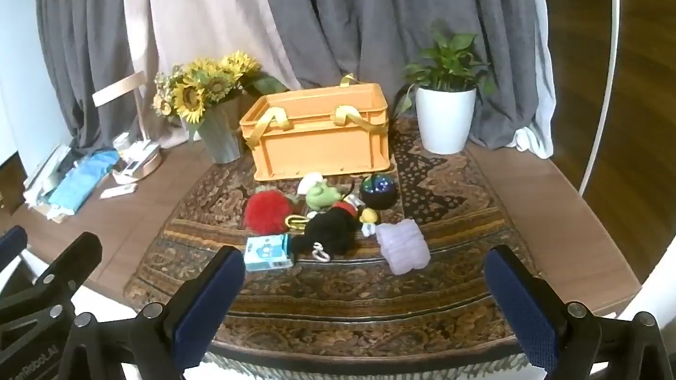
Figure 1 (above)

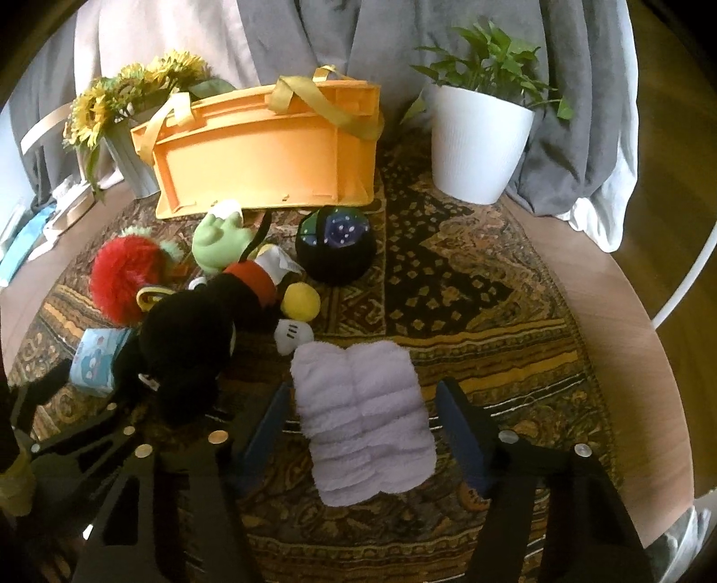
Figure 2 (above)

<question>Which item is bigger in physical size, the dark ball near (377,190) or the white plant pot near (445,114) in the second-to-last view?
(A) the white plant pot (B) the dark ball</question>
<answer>A</answer>
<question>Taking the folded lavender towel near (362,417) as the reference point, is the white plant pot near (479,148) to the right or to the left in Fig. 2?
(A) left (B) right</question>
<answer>B</answer>
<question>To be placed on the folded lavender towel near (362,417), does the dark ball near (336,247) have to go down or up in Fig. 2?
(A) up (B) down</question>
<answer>B</answer>
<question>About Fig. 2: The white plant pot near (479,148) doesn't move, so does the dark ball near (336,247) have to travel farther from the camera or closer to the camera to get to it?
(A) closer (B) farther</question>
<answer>B</answer>
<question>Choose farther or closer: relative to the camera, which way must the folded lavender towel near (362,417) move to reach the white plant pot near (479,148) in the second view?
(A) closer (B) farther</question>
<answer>B</answer>
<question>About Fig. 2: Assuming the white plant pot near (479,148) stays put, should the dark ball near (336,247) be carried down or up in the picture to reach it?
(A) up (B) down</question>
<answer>A</answer>
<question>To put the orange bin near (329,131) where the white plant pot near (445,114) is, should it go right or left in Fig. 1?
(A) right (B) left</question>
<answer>A</answer>
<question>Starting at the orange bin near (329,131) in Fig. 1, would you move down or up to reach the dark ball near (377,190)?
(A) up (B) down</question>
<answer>B</answer>
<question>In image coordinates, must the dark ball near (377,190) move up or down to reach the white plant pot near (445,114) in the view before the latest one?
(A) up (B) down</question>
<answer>A</answer>
